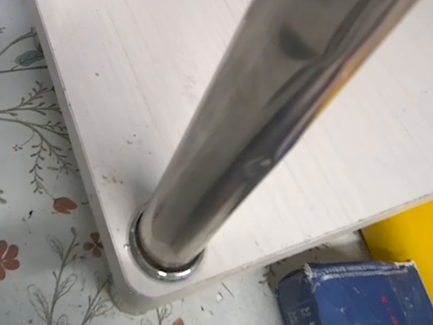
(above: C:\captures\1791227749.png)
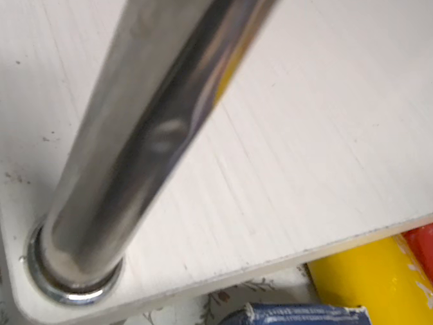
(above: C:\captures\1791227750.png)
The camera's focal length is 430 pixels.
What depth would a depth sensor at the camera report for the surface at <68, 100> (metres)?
Roughly 0.165 meters from the viewpoint.
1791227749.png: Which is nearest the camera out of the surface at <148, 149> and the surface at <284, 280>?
That would be the surface at <148, 149>.
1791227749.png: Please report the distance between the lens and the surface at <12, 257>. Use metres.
Somewhere near 0.202 meters.
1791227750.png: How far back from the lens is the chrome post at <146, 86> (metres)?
I'd say 0.071 meters.
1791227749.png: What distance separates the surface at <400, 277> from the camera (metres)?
The camera is 0.240 meters from the surface at <400, 277>.
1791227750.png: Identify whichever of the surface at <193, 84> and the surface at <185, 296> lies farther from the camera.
Probably the surface at <185, 296>.
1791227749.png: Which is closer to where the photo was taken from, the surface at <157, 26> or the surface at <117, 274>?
The surface at <117, 274> sits closer.
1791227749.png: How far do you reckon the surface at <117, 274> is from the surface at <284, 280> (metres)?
approx 0.108 meters
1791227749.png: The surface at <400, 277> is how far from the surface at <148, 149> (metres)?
roughly 0.148 meters
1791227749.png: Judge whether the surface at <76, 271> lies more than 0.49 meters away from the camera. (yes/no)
No
